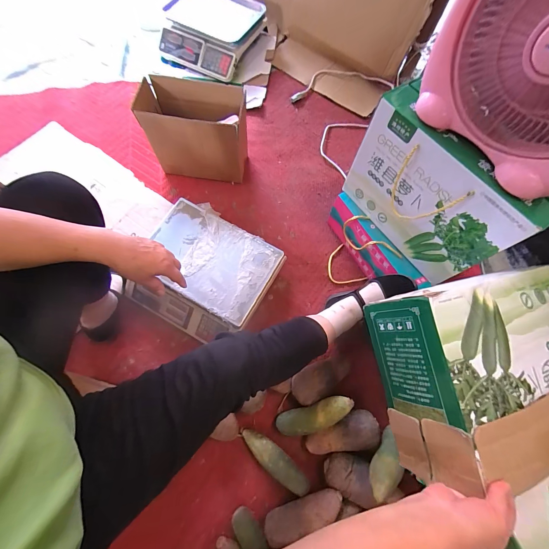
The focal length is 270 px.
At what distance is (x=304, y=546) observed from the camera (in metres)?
0.281

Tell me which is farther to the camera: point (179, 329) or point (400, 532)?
point (179, 329)

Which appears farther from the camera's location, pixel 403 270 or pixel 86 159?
pixel 86 159

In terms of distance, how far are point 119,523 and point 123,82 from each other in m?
1.347

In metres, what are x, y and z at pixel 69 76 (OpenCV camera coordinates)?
(-0.836, -0.809, 1.100)

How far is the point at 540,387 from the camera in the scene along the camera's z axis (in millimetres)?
393

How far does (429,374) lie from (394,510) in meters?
0.168

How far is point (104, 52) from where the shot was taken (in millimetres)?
1152

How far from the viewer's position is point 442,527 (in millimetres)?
290

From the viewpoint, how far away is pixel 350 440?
1.997 ft

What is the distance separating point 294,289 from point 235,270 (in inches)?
7.82

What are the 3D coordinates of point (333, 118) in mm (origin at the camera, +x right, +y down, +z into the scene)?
(228, -603, 1043)

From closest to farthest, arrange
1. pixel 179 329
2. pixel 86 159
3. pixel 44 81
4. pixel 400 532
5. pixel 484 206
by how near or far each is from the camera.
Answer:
1. pixel 400 532
2. pixel 484 206
3. pixel 179 329
4. pixel 86 159
5. pixel 44 81

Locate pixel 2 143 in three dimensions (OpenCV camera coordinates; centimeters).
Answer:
(-95.4, -46.2, 94.7)

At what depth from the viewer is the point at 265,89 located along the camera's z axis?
105.1 cm

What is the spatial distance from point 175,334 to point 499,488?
68.3 centimetres

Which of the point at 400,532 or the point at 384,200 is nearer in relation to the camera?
the point at 400,532

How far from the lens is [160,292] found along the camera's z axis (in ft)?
1.552

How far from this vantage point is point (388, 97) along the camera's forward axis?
0.518 metres

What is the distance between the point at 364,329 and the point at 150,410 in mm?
539

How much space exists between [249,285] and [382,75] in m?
1.001

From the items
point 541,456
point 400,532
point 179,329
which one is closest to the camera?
point 400,532

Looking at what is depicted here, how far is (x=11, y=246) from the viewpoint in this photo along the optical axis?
0.340 meters
